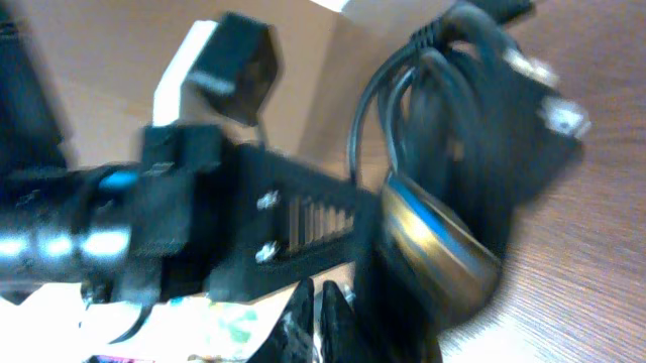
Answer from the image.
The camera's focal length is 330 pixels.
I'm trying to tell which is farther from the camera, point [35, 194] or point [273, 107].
point [273, 107]
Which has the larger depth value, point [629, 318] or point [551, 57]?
point [551, 57]
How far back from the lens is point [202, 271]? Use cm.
12.8
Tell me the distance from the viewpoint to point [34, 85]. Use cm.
13.0
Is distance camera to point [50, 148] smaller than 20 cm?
yes
